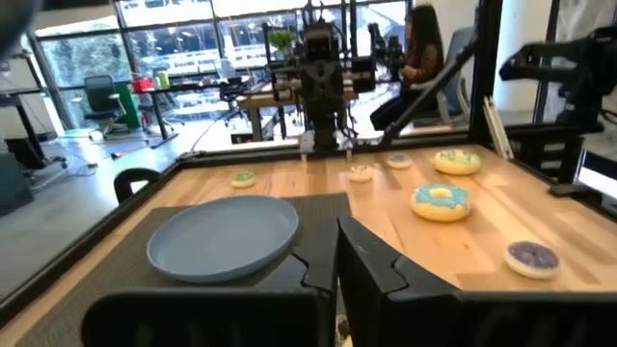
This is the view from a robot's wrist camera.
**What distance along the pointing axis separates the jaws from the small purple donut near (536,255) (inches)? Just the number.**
7.4

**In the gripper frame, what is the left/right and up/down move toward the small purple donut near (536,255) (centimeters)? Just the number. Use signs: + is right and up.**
(23.2, -13.8)

